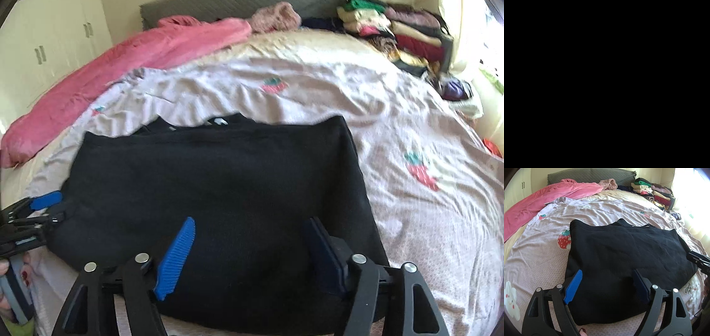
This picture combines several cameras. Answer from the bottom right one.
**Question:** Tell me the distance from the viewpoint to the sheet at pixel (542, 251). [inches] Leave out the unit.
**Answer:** 6.2

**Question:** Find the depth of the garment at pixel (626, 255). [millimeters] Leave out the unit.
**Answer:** 148

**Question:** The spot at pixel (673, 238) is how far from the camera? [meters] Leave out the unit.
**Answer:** 0.237

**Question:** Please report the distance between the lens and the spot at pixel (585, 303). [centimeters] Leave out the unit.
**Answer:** 9.3

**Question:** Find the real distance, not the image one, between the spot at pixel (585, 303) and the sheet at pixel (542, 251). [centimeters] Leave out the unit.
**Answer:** 16.9

